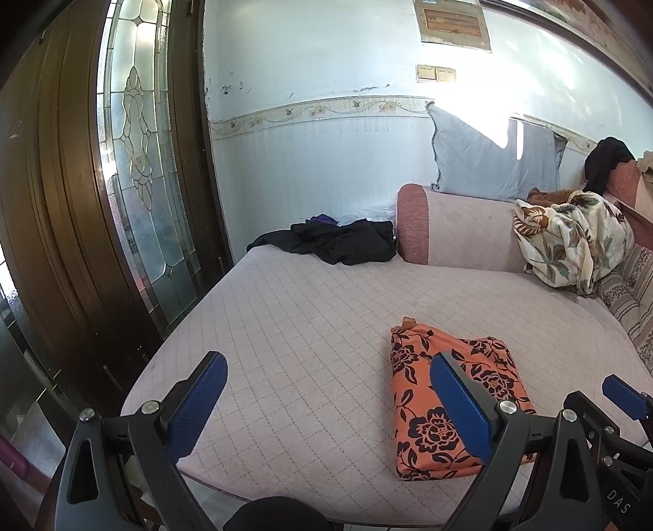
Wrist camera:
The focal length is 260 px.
distance from camera to the spot at 235,436 - 12 inches
extra depth of the spot at 322,255 over the spot at 366,412 - 18 inches
the spot at 306,443 observed depth - 11 inches
farther from lens, the spot at 309,182 or the spot at 258,404 - the spot at 309,182
sensor-to-spot at 313,188 distance - 44 inches
est. distance the spot at 235,436 to the spot at 306,443 - 4 inches
